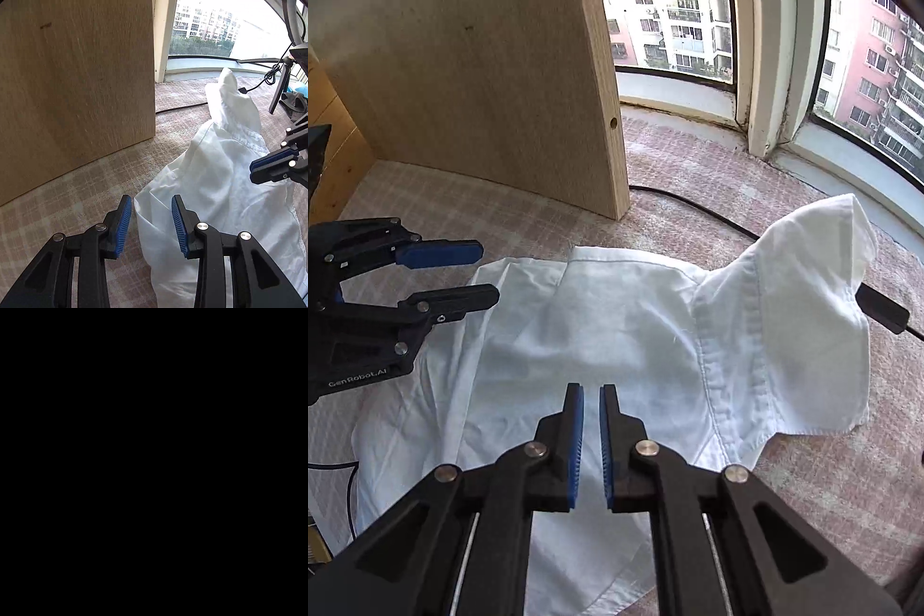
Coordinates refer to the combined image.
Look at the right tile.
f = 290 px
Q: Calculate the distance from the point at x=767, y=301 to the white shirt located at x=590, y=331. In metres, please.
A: It's about 0.090 m.
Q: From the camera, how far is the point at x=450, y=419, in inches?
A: 5.6 in or so.
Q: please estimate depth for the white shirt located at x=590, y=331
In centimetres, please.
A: Somewhere near 14.2 cm.
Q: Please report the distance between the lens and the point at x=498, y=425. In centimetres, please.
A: About 13.9 cm from the camera.
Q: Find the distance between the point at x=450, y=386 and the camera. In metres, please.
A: About 0.150 m.
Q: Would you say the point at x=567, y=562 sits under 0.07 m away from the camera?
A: No.
